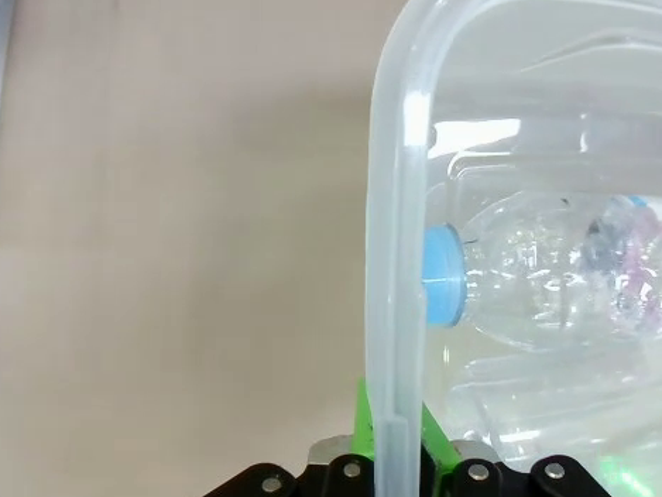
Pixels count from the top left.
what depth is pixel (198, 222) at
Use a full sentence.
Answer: The camera depth at pixel (198, 222) is 36.0 centimetres.
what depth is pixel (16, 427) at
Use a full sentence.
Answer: The camera depth at pixel (16, 427) is 35.9 centimetres.
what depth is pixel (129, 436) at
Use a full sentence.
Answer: The camera depth at pixel (129, 436) is 37.6 centimetres.
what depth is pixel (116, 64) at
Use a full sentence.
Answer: The camera depth at pixel (116, 64) is 33.1 centimetres.
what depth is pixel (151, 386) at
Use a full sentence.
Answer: The camera depth at pixel (151, 386) is 37.3 centimetres.
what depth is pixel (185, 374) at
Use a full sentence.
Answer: The camera depth at pixel (185, 374) is 37.5 centimetres.
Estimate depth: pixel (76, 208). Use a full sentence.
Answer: The distance between the camera and pixel (76, 208) comes out to 34.3 centimetres.
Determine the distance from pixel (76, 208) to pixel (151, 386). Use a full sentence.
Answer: Pixel (76, 208) and pixel (151, 386) sit about 14.7 centimetres from each other.
